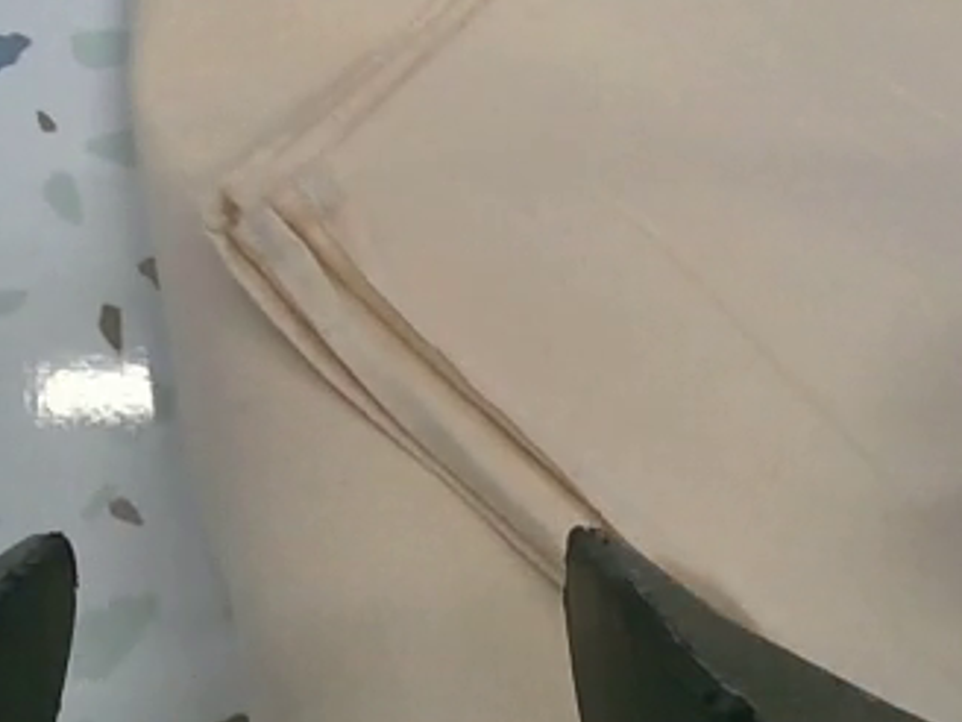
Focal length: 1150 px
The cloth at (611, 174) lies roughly 0.162 meters from the fingertips.
